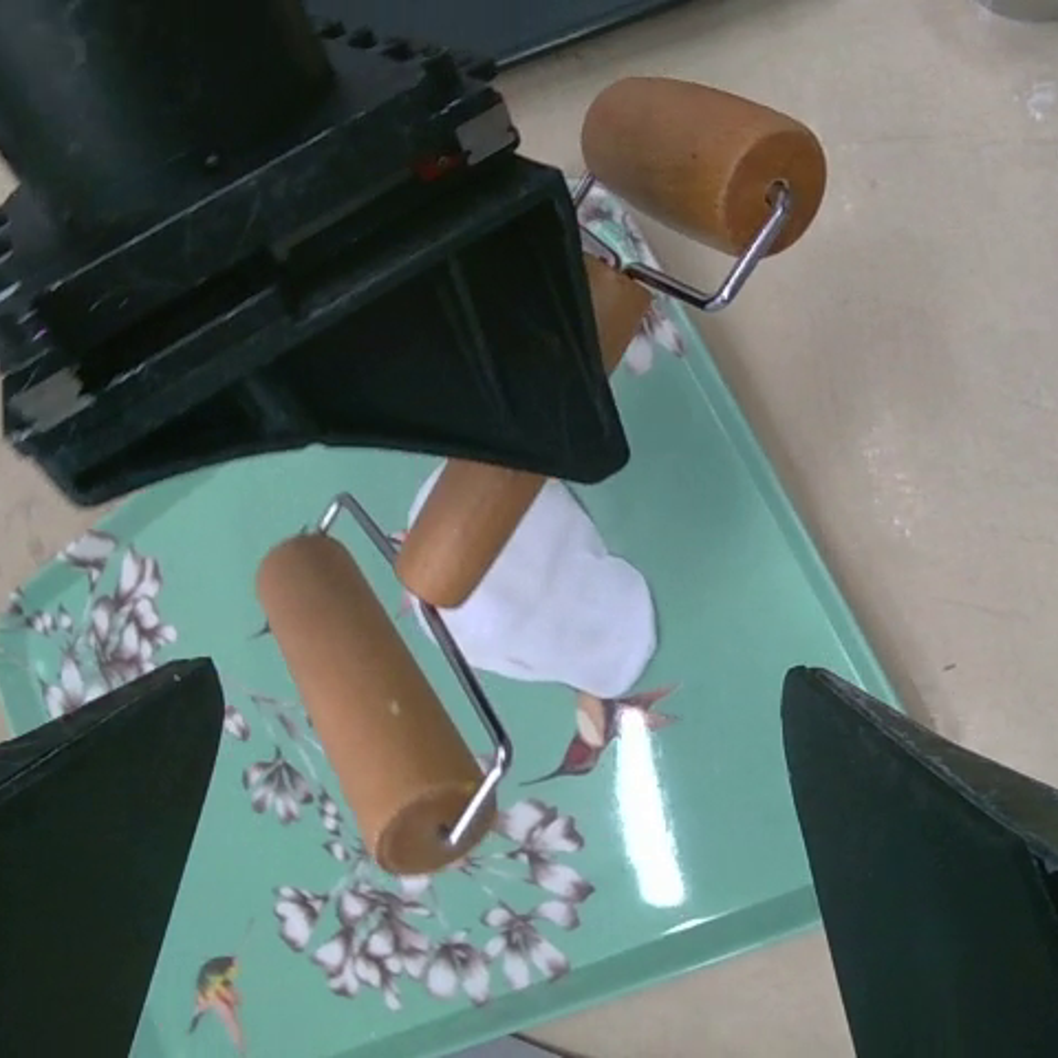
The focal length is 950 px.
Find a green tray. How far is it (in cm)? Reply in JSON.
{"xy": [633, 876], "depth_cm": 38.5}
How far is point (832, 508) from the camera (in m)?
0.351
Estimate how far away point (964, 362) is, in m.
0.330
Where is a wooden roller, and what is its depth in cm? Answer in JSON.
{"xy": [393, 743], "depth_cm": 21.3}
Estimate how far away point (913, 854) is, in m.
0.096
